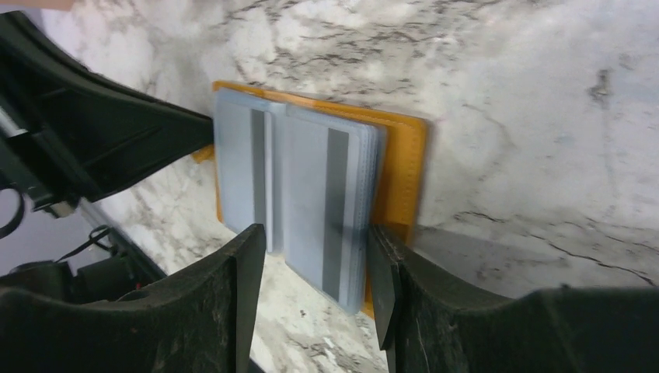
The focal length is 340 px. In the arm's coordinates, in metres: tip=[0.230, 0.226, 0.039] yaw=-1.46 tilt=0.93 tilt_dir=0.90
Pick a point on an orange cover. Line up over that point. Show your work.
Orange cover: at (396, 198)
Where the gripper would land: (336, 222)
Gap right in the picture ≈ 0.025 m
Gap up in the picture ≈ 0.014 m
Picture right, in the arm's axes = (cos(yaw), sin(yaw)) = (cos(-1.46), sin(-1.46)) = (0.111, -0.994)
Picture up, in the arm's axes = (-sin(yaw), cos(yaw)) = (0.994, 0.111)
Move = gap right × picture right + gap up × picture up = 0.025 × (0.111, -0.994) + 0.014 × (0.994, 0.111) = (0.017, -0.023) m
Goal = tip + move = (0.230, 0.226) + (0.017, -0.023) = (0.247, 0.203) m
Distance to move = √(0.017² + (-0.023)²) = 0.029 m
Already lined up (within 0.02 m)? 0.029 ≥ 0.02, so no
